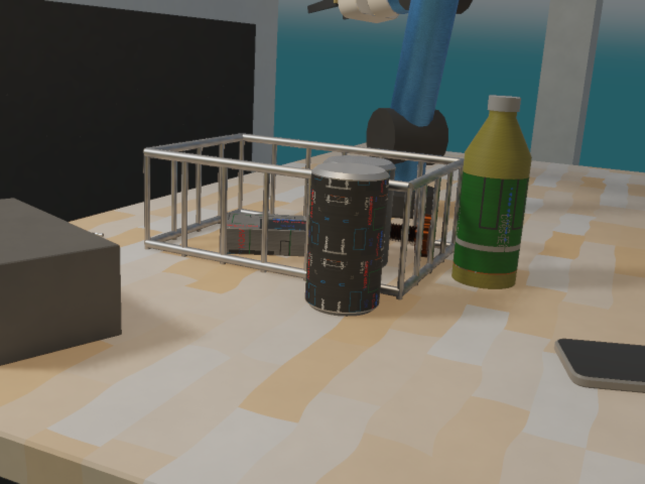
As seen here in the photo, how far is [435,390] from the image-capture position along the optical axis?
0.48m

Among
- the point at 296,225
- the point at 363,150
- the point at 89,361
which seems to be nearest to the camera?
the point at 89,361

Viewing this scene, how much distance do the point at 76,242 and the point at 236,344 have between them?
139 millimetres

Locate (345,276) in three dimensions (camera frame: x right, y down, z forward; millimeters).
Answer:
(19, 29, 595)

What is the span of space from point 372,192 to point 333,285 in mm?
85

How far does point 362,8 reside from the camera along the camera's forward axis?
108.7 centimetres

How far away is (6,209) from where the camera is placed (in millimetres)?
610

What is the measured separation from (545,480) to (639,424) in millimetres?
105

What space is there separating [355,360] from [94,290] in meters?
0.20

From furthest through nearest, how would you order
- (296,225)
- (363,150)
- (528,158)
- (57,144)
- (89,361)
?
(57,144) > (363,150) > (296,225) > (528,158) > (89,361)

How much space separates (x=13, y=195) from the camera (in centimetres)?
119.9

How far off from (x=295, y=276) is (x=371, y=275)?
0.12 metres

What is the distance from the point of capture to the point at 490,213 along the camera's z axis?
683mm

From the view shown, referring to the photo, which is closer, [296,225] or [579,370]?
[579,370]

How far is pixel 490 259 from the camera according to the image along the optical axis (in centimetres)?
69.4

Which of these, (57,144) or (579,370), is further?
(57,144)

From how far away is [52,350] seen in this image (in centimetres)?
50.6

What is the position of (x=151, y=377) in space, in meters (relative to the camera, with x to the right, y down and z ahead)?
(-0.114, 0.090, 0.478)

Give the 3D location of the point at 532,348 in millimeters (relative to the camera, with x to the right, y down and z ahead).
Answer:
(165, 84, 563)

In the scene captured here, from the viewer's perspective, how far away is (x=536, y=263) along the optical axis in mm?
800

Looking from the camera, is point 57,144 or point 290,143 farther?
point 57,144

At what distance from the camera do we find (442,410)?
1.495 feet

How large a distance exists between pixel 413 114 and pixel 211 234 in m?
0.32
